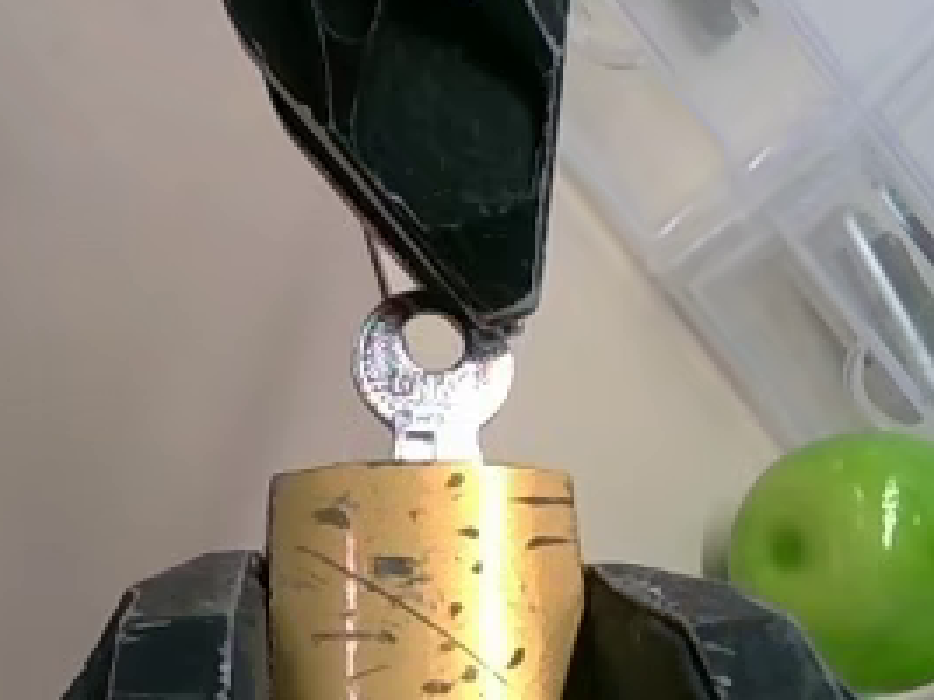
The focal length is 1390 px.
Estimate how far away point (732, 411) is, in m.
0.469
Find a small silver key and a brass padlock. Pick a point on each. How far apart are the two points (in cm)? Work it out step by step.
Small silver key: pixel (418, 369), depth: about 11.6 cm
Brass padlock: pixel (428, 610), depth: about 9.5 cm
Offset across the image: about 1.9 cm
Depth offset = 11.6 - 9.5 = 2.1 cm
Straight-line distance = sqrt(offset across the image^2 + depth offset^2) = sqrt(1.9^2 + 2.1^2) = 2.8 cm
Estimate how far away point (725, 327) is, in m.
0.466
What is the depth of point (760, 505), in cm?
39.8
